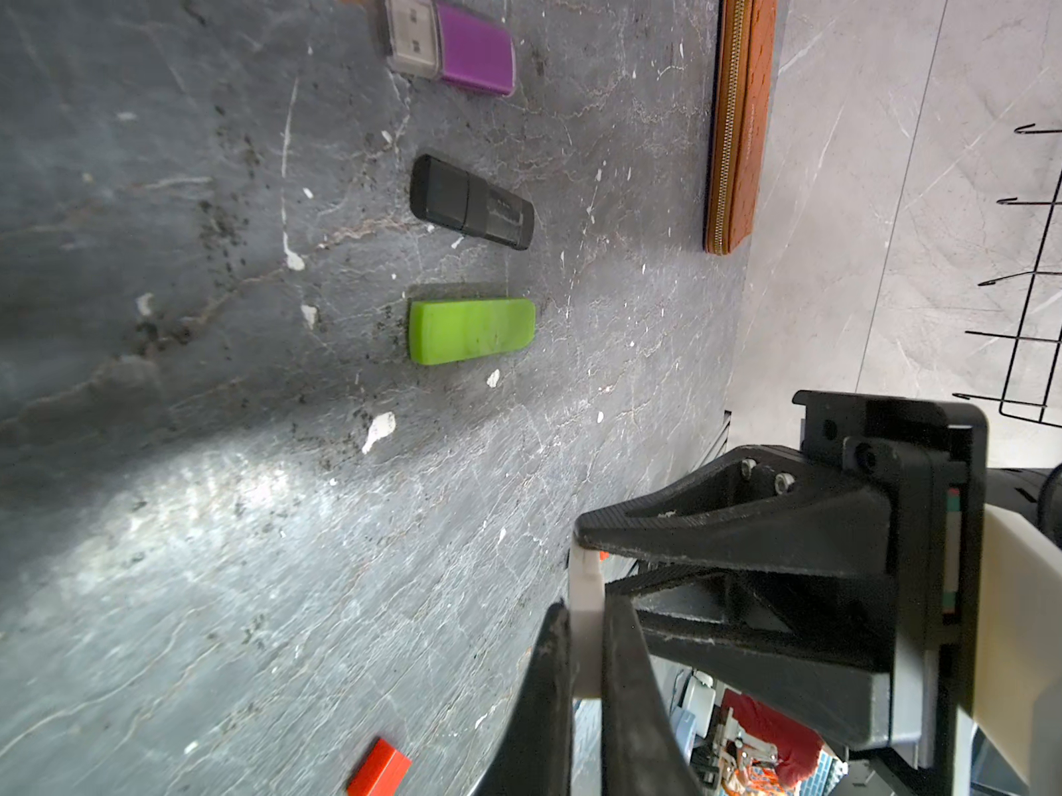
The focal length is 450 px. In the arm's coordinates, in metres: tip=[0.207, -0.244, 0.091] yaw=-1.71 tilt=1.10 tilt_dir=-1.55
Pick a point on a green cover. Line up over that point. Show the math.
Green cover: at (456, 330)
Going straight down, the gripper lands at: (348, 524)
Error right in the image: about 0.040 m
Error up in the image: about 0.047 m
Image right, in the arm's axes = (cos(yaw), sin(yaw)) = (cos(-1.71), sin(-1.71)) = (-0.139, -0.990)
Image up, in the arm's axes = (-sin(yaw), cos(yaw)) = (0.990, -0.139)
Move = error right * image right + error up * image up = 0.040 * (-0.139, -0.990) + 0.047 * (0.990, -0.139) = (0.041, -0.046) m
Goal = tip + move = (0.207, -0.244) + (0.041, -0.046) = (0.248, -0.290) m
Distance to move = sqrt(0.041^2 + (-0.046)^2) = 0.062 m
Lined up to begin with (within 0.02 m)? 0.062 >= 0.02, so no
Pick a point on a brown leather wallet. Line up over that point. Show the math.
Brown leather wallet: at (739, 114)
Going straight down, the gripper lands at: (348, 524)
Error right in the image: about 0.343 m
Error up in the image: about 0.150 m
Image right, in the arm's axes = (cos(yaw), sin(yaw)) = (cos(-1.71), sin(-1.71)) = (-0.139, -0.990)
Image up, in the arm's axes = (-sin(yaw), cos(yaw)) = (0.990, -0.139)
Move = error right * image right + error up * image up = 0.343 * (-0.139, -0.990) + 0.150 * (0.990, -0.139) = (0.101, -0.360) m
Goal = tip + move = (0.207, -0.244) + (0.101, -0.360) = (0.308, -0.604) m
Distance to move = sqrt(0.101^2 + (-0.360)^2) = 0.374 m
Lined up to begin with (within 0.02 m)? 0.374 >= 0.02, so no
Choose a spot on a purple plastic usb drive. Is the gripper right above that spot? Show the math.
Purple plastic usb drive: at (443, 42)
Going straight down, the gripper lands at: (348, 524)
Error right in the image: about 0.042 m
Error up in the image: about 0.120 m
Image right, in the arm's axes = (cos(yaw), sin(yaw)) = (cos(-1.71), sin(-1.71)) = (-0.139, -0.990)
Image up, in the arm's axes = (-sin(yaw), cos(yaw)) = (0.990, -0.139)
Move = error right * image right + error up * image up = 0.042 * (-0.139, -0.990) + 0.120 * (0.990, -0.139) = (0.113, -0.058) m
Goal = tip + move = (0.207, -0.244) + (0.113, -0.058) = (0.320, -0.302) m
Distance to move = sqrt(0.113^2 + (-0.058)^2) = 0.127 m
Lined up (within 0.02 m)? 0.127 >= 0.02, so no
